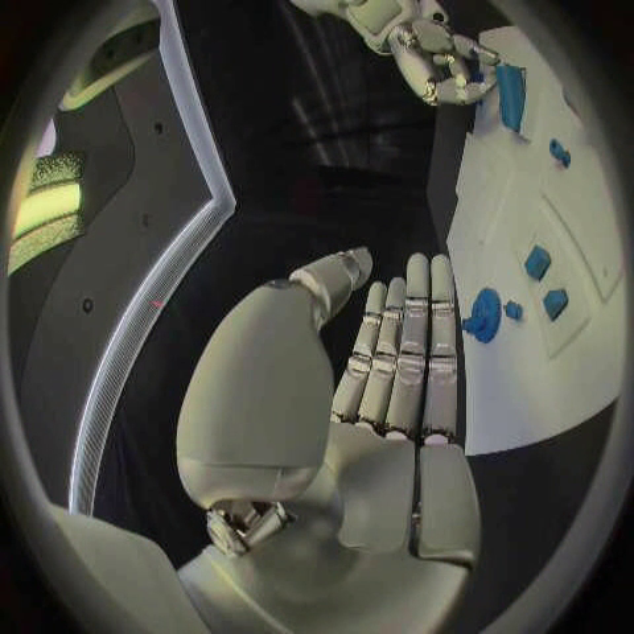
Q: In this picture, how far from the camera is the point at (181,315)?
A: Approx. 111.2 centimeters.
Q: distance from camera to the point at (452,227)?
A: Approx. 31.6 centimeters.
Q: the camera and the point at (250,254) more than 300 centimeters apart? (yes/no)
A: No.
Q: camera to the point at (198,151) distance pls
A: Approx. 113.1 centimeters.
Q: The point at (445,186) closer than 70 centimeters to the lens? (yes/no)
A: Yes.
